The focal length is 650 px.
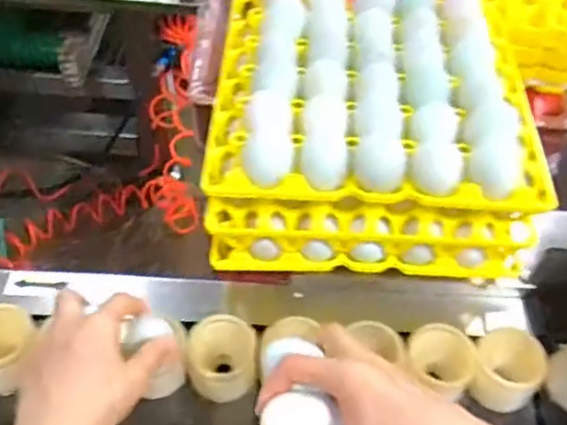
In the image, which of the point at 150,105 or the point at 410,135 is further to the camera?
the point at 150,105

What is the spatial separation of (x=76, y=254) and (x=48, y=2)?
2.324 ft

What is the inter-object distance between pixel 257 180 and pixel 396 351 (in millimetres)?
190

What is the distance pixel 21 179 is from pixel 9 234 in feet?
0.524

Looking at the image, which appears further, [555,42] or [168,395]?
[555,42]

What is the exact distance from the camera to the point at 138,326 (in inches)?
20.75

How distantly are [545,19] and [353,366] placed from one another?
580 mm

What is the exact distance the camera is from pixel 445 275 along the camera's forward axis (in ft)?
2.002

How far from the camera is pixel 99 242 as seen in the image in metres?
1.953

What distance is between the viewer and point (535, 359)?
55.2 centimetres

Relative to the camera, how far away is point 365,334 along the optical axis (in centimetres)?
55.3

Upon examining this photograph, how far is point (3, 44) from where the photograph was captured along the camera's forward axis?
5.806 ft

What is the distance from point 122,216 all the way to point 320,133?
4.920 feet

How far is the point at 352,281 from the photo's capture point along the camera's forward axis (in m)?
0.640

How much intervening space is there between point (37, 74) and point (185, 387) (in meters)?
1.487

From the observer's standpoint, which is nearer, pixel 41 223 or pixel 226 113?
pixel 226 113

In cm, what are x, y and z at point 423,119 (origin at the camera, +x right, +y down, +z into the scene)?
(12.4, -8.2, 56.8)

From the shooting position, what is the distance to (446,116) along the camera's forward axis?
571 mm

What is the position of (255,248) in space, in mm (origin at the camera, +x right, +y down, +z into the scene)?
(-26, 35, 608)

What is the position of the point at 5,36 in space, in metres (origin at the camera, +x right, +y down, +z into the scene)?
(-0.735, -0.465, 1.765)

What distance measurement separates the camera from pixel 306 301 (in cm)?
63.8

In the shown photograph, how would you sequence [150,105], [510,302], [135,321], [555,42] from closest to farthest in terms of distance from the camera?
[135,321] < [510,302] < [555,42] < [150,105]

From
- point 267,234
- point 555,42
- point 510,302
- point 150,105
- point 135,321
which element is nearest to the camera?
point 135,321
